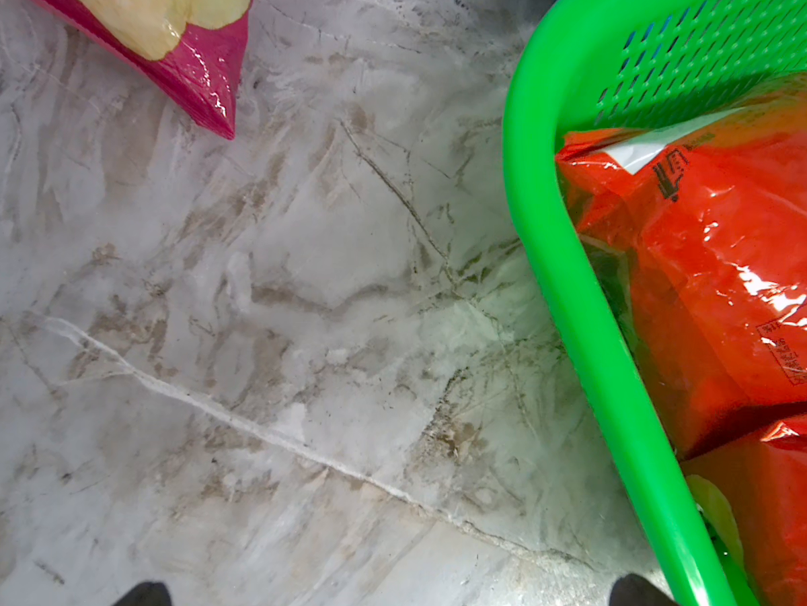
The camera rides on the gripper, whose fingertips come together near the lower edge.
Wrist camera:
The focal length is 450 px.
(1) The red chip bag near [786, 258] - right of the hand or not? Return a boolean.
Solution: True
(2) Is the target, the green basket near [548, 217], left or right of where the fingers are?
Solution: Right.
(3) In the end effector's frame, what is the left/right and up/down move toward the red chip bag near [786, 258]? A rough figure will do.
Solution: 12 cm right, 5 cm up.
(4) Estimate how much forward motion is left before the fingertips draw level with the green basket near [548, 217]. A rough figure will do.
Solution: Approx. 8 cm.
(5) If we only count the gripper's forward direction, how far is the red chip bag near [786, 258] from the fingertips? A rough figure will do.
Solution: Approx. 7 cm.
